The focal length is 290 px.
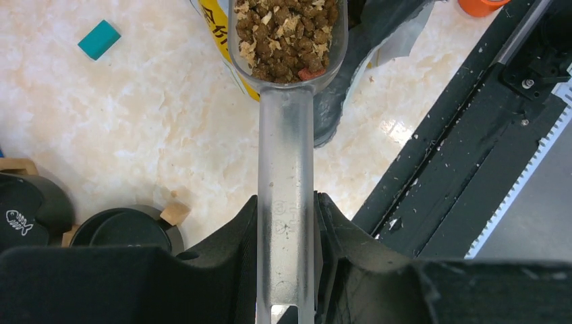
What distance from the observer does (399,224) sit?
0.404 metres

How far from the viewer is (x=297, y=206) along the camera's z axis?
0.406 ft

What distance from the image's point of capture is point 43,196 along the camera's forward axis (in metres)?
0.343

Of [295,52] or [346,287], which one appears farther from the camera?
[295,52]

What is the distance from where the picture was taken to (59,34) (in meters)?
0.402

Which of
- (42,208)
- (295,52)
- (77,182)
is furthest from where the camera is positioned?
(77,182)

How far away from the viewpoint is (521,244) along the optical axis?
40.3 cm

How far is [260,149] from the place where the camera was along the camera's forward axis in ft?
0.426

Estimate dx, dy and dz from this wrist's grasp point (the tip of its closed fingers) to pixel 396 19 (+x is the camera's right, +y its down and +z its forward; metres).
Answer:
(0.064, -0.106, 0.027)

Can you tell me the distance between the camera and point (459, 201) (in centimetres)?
40.0

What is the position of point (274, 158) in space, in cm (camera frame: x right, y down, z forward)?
(-0.7, -0.2, 12.6)

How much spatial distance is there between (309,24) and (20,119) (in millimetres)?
455

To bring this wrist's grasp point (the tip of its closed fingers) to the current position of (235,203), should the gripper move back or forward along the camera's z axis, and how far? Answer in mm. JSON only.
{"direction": "forward", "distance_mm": 253}

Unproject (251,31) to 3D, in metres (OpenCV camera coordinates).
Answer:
(-0.021, -0.070, 0.155)

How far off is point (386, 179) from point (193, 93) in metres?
0.294

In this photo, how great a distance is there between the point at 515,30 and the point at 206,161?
1.573ft

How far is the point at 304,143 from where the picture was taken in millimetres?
130

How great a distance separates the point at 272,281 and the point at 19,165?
43.1cm

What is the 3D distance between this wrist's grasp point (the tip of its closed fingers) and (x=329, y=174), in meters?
0.262

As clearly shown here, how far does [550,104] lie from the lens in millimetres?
405

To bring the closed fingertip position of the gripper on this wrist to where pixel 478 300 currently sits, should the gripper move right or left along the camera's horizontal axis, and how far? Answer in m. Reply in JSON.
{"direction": "right", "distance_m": 0.021}

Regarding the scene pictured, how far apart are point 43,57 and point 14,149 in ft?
0.439

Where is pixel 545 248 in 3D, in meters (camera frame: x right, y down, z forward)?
(0.356, 0.120, 0.403)

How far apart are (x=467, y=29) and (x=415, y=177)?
0.225 metres

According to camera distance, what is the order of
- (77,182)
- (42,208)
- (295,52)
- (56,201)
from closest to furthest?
(295,52), (42,208), (56,201), (77,182)

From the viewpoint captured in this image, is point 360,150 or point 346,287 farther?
point 360,150
